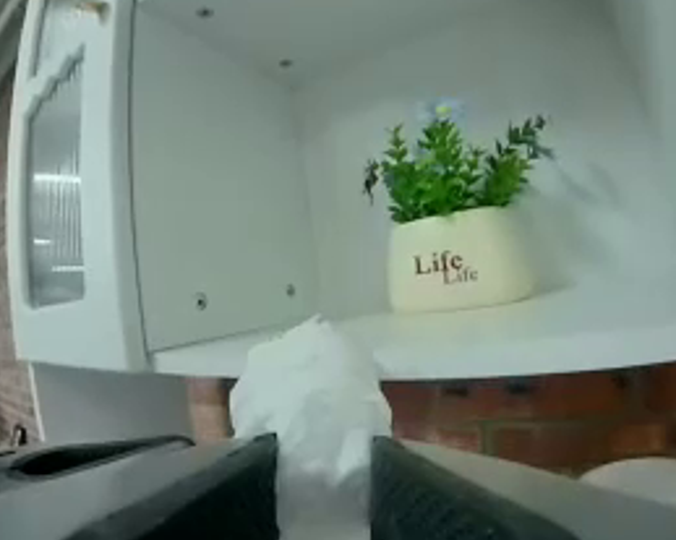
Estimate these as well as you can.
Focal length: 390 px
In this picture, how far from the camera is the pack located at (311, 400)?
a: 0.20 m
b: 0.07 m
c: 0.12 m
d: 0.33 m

c

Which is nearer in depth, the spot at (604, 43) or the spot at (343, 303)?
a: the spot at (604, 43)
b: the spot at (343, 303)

a

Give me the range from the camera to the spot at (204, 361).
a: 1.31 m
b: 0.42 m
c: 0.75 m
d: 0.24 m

d

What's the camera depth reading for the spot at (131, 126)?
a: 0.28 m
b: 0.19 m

a

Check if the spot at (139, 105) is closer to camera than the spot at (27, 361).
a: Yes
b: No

a

